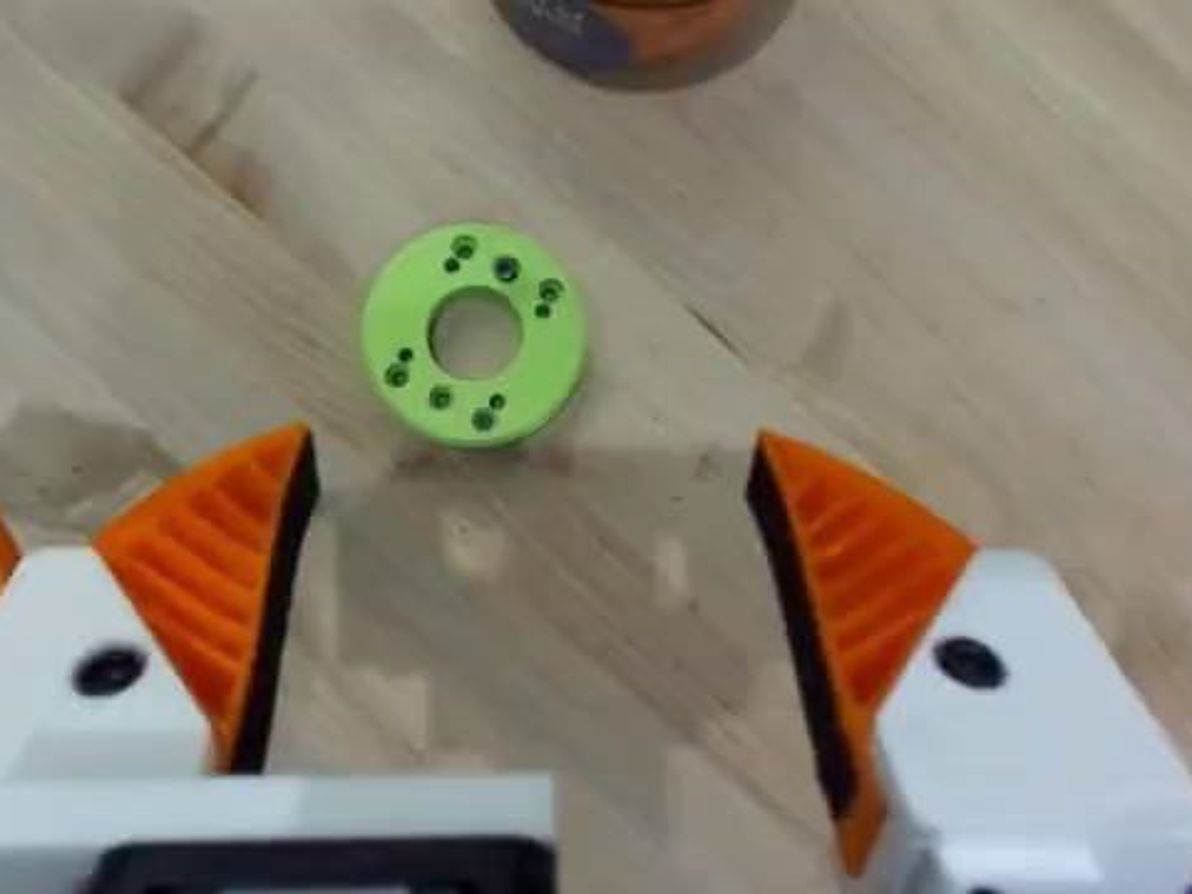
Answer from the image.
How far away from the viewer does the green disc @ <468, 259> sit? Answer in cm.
35.9cm
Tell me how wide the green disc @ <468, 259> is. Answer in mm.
87mm
